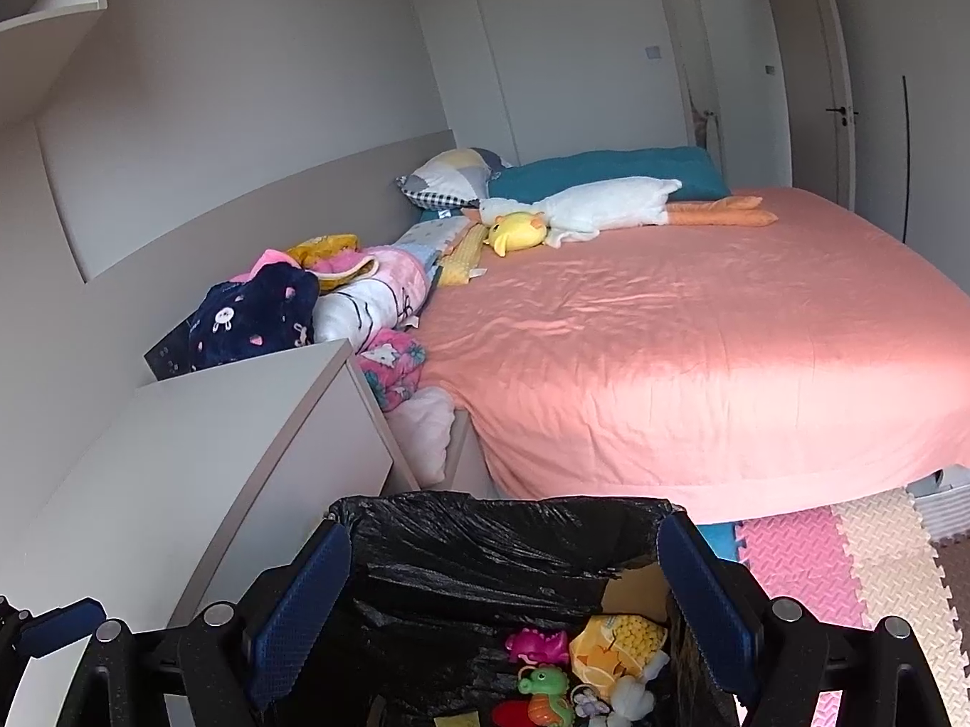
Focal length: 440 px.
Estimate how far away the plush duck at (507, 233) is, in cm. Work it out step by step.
True size ≈ 21.7 cm
Edges: (485, 241), (545, 221)
Apparent size = sqrt((545 - 485)^2 + (241 - 221)^2) = 63 px
Distance from the camera = focal length * true size / apparent size = 440 * 21.7 / 63 = 151.6 cm
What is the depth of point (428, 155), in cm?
205.5
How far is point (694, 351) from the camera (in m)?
0.790
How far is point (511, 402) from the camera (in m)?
0.840
